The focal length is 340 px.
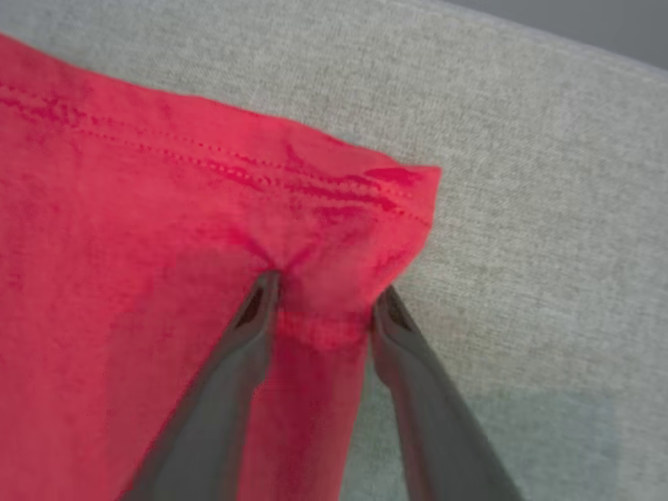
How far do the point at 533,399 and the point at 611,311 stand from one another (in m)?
0.034

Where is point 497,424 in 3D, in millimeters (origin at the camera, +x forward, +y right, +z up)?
(98, 45, -49)

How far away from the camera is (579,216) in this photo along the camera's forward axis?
97 millimetres

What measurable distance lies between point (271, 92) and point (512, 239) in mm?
78

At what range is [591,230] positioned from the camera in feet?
0.330

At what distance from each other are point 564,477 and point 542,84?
0.112 metres

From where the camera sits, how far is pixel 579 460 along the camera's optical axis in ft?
0.323

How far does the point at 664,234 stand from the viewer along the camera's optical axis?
0.102 metres

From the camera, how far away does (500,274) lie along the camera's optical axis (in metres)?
0.100

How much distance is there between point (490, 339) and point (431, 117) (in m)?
0.064

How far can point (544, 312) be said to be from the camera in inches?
3.94

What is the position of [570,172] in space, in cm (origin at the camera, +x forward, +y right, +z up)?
(9.6, 6.4, 2.1)

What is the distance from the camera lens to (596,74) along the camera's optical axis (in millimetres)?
104

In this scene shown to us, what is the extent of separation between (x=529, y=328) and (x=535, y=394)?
0.061 ft

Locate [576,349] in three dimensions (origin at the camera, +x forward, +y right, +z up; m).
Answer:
(0.100, 0.068, -0.028)

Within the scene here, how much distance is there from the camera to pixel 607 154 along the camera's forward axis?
10.2cm

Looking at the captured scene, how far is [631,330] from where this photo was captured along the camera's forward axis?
3.96 inches
